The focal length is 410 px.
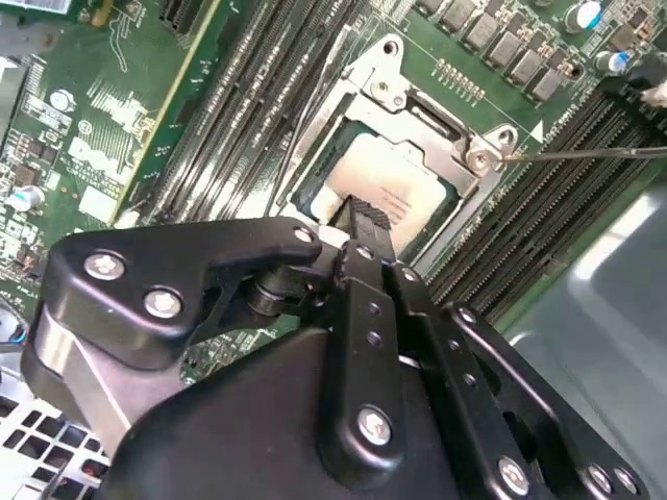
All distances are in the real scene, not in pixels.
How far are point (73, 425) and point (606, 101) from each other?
30.5 cm

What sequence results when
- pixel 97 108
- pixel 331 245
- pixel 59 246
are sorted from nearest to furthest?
pixel 59 246 < pixel 331 245 < pixel 97 108

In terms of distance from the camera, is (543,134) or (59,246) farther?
(543,134)

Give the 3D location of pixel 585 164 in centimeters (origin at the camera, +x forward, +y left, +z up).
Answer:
(16.4, -10.2, 3.3)

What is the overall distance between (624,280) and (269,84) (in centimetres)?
15.8

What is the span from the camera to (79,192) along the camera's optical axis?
172 millimetres

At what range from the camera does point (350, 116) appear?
153 mm

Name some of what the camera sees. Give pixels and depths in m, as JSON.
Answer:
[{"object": "cpu", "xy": [391, 182], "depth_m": 0.162}]

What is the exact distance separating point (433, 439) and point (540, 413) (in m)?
0.04

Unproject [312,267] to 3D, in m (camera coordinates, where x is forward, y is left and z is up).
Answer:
(0.115, 0.006, -0.006)

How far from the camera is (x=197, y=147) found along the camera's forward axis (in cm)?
16.1

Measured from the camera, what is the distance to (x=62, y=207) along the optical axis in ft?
0.57

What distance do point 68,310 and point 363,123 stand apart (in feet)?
0.39

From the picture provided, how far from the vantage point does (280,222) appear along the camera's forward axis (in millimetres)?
116

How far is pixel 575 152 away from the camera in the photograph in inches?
5.85

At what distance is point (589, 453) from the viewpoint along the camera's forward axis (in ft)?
0.29

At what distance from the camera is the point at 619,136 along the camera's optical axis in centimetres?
15.9

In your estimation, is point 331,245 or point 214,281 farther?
point 331,245
